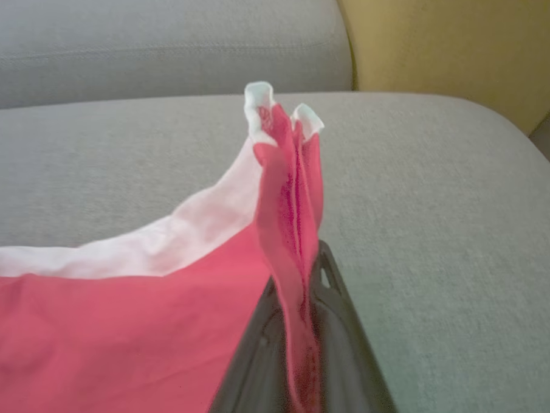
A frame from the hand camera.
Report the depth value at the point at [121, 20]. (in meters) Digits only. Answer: 0.433
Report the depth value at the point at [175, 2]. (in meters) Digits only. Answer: 0.446
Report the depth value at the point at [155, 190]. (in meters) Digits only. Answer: 0.225
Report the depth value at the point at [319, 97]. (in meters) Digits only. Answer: 0.301
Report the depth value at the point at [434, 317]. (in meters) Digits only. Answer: 0.168
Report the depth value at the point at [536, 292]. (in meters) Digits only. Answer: 0.177
